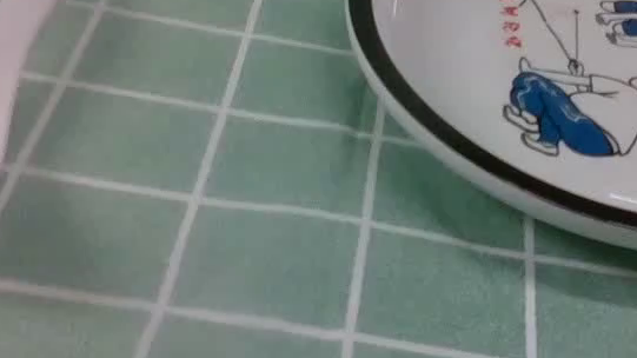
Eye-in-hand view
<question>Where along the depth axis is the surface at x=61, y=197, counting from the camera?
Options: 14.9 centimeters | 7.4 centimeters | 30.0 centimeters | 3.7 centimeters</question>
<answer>30.0 centimeters</answer>
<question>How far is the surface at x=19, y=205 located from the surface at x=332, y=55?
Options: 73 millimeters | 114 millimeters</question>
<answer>114 millimeters</answer>
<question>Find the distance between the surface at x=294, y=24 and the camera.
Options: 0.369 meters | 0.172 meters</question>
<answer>0.369 meters</answer>
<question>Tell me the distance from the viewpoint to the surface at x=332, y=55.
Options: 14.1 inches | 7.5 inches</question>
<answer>14.1 inches</answer>
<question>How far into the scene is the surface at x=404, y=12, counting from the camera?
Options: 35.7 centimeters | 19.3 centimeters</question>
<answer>35.7 centimeters</answer>
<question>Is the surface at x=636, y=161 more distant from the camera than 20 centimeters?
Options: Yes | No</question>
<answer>Yes</answer>
